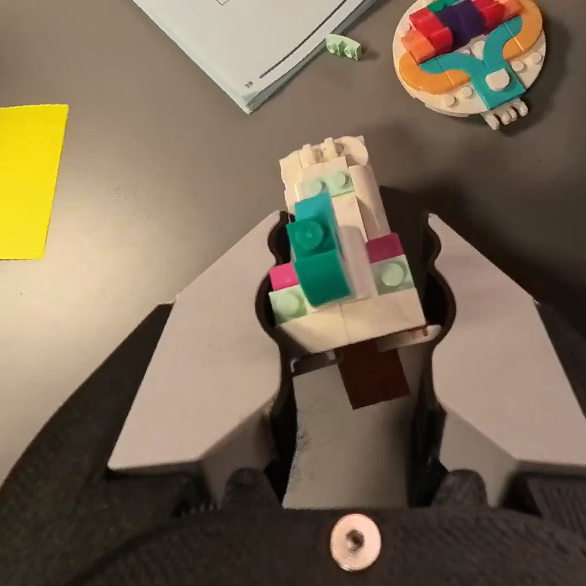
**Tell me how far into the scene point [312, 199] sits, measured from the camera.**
8.8 cm

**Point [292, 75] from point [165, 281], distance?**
11.0 cm

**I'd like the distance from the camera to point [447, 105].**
15.7 cm

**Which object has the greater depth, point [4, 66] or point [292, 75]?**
point [4, 66]

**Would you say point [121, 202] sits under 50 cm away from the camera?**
yes

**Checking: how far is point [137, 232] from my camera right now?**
19.9 cm

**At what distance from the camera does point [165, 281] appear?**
19.2 cm

